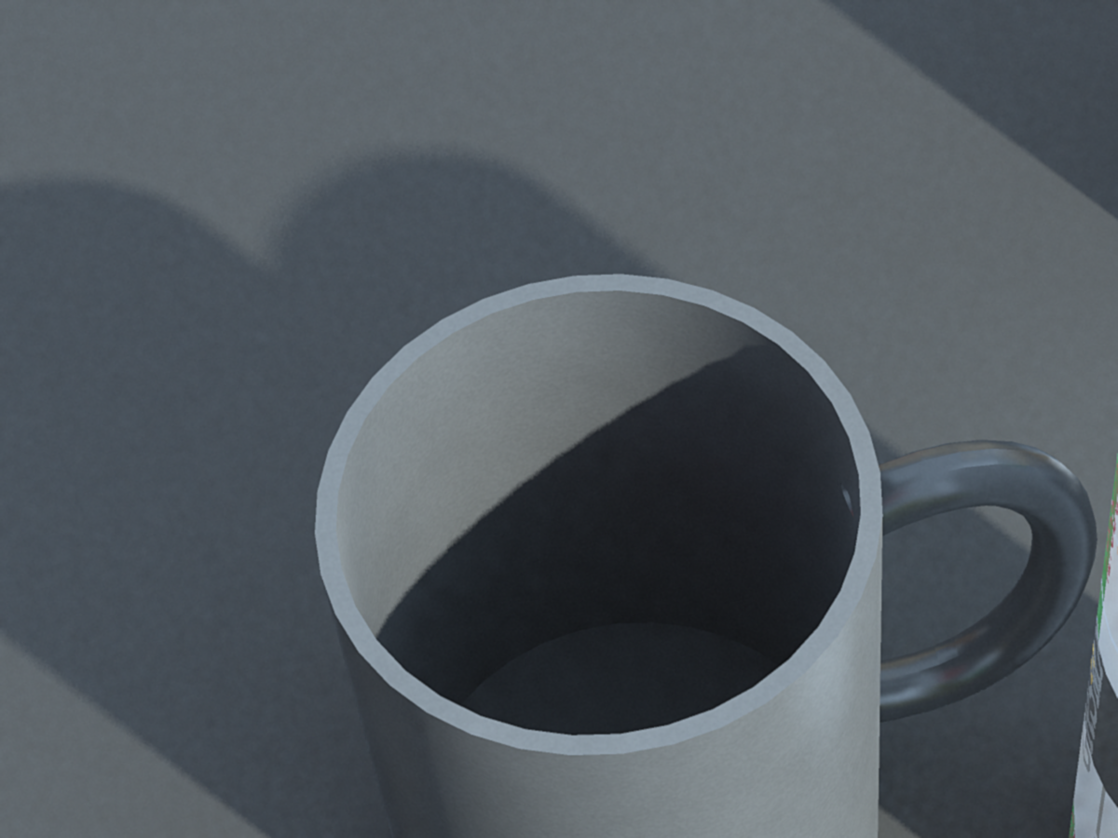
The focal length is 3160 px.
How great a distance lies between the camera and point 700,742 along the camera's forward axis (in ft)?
1.398

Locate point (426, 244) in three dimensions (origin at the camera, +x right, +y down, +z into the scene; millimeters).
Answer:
(-25, -33, 602)

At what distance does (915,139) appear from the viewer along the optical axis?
0.607 m

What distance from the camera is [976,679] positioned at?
50.9cm

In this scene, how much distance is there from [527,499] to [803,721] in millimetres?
85

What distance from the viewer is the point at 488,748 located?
429mm

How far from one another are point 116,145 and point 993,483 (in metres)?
0.229

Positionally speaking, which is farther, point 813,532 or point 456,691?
point 456,691

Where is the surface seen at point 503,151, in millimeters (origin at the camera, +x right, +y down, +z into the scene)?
(-11, -52, 613)

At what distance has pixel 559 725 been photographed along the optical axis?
0.538 metres

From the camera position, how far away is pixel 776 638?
533mm

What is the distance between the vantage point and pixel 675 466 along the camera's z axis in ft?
1.654

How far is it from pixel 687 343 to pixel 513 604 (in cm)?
7.7

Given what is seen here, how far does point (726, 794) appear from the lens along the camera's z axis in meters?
0.441

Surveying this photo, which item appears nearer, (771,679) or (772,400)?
(771,679)

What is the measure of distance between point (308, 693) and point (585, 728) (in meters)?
0.050

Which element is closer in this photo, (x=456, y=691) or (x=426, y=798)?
(x=426, y=798)
